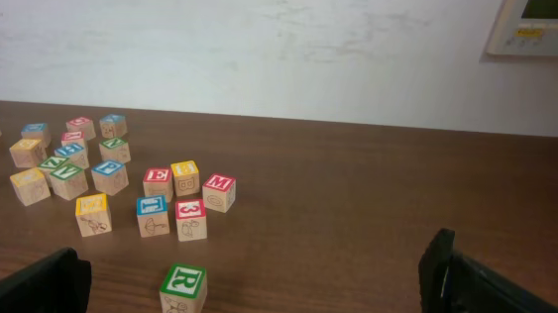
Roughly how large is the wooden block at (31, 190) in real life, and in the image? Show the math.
Physical size: about 4.0 cm
Edge pixels: (24, 170), (36, 201)
Size in pixels = sqrt((36 - 24)^2 + (201 - 170)^2) = 33 px
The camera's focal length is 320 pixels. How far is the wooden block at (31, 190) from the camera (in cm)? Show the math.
Distance = focal length * physical size / size in pixels = 320 * 4.0 / 33 = 38.8 cm
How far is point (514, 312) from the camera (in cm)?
6.1
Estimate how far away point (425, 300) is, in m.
0.091
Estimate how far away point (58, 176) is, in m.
0.386
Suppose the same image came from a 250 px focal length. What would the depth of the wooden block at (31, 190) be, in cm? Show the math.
Distance = focal length * physical size / size in pixels = 250 * 4.0 / 33 = 30.3 cm
